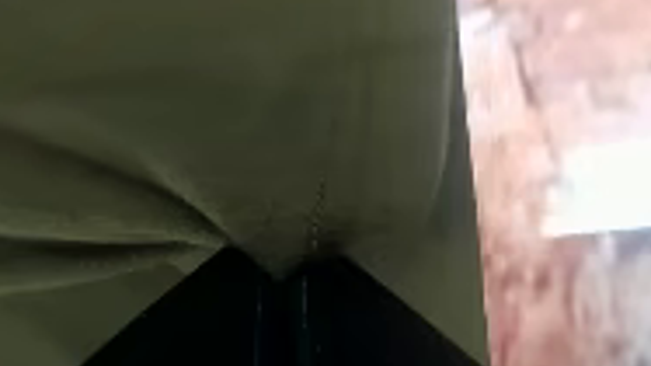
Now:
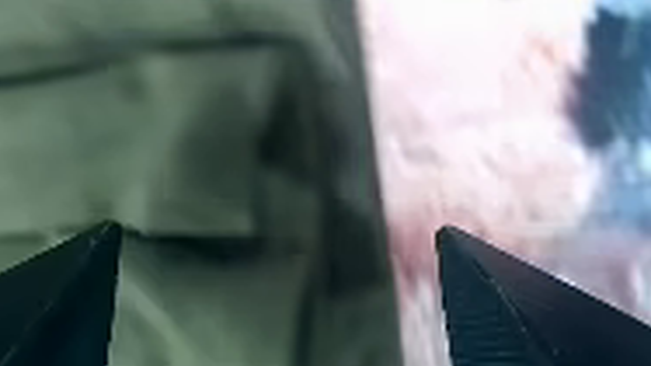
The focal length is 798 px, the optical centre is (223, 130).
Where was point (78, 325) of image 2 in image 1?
on the gripper
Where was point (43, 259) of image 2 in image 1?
on the gripper
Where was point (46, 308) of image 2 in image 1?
on the gripper
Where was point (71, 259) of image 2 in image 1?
on the gripper
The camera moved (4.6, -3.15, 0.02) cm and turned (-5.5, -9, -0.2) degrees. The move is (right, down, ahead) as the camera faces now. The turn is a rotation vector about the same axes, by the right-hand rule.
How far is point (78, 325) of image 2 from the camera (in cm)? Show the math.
Same point in image 1: it moves with the camera, so can't triangulate
Depth ≈ 14.1 cm
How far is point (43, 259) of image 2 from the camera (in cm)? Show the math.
Same point in image 1: it moves with the camera, so can't triangulate
Depth ≈ 14.2 cm
